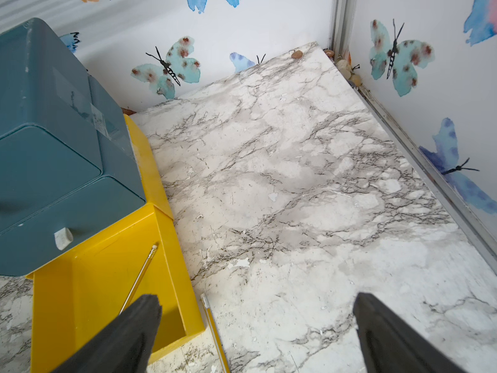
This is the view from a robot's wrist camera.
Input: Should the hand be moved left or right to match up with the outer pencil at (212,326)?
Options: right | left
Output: left
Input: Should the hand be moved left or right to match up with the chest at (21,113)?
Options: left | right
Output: left
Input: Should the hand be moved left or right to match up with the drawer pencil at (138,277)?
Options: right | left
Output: left
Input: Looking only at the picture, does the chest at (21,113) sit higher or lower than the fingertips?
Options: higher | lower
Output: higher
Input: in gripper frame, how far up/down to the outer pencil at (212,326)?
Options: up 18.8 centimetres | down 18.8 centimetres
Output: down 18.8 centimetres
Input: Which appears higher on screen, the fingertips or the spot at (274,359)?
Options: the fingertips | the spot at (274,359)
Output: the fingertips
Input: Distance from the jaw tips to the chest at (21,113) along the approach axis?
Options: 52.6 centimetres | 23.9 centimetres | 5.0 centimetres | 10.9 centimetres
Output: 10.9 centimetres
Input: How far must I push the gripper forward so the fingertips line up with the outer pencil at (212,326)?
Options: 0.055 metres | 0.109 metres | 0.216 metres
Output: 0.109 metres
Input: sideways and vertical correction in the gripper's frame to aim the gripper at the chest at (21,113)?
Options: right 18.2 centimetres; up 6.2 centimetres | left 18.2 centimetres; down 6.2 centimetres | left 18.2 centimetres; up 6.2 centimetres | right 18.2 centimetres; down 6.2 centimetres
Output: left 18.2 centimetres; up 6.2 centimetres
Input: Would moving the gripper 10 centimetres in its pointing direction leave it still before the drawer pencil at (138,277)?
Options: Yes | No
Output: Yes
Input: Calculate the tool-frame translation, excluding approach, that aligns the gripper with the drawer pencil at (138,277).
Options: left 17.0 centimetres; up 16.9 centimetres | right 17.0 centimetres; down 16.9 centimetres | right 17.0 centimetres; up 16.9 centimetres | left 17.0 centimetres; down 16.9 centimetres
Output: left 17.0 centimetres; down 16.9 centimetres
